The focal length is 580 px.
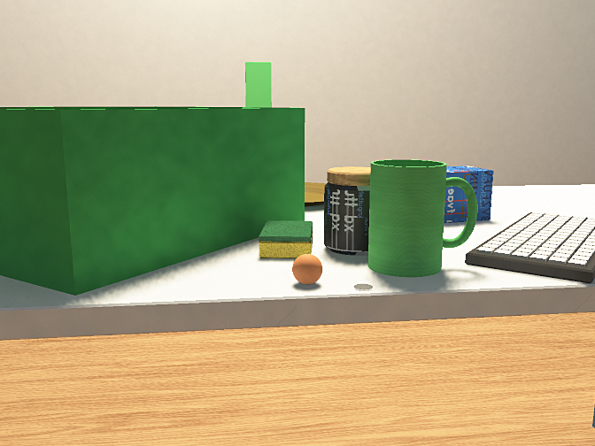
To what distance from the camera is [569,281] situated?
1.922 feet

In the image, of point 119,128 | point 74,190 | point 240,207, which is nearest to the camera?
point 74,190

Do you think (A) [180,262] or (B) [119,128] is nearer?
(B) [119,128]

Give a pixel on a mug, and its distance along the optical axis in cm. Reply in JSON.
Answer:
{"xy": [412, 217], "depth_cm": 59.0}

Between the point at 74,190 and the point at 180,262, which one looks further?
the point at 180,262

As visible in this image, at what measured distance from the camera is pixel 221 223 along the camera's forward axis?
0.715 m

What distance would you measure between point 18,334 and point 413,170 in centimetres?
39.6

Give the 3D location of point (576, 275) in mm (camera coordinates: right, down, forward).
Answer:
(283, 53, 584)

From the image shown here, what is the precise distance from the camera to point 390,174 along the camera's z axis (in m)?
0.589

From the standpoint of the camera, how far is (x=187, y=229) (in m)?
0.665

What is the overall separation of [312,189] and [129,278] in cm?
60.2

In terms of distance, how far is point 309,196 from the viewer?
3.625 ft

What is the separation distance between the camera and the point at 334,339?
1.979 m

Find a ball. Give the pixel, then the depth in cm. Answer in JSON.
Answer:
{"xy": [307, 269], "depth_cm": 56.4}

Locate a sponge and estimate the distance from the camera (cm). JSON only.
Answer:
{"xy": [285, 239], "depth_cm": 66.9}

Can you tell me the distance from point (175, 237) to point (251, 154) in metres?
0.162

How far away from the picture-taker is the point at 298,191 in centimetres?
85.4

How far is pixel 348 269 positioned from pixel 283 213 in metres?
0.219

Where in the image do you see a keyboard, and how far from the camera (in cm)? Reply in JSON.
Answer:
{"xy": [550, 246], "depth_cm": 66.1}

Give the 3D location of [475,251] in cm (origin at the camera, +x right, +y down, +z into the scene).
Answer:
(19.9, 3.2, 65.0)

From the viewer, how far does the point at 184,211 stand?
2.158 ft
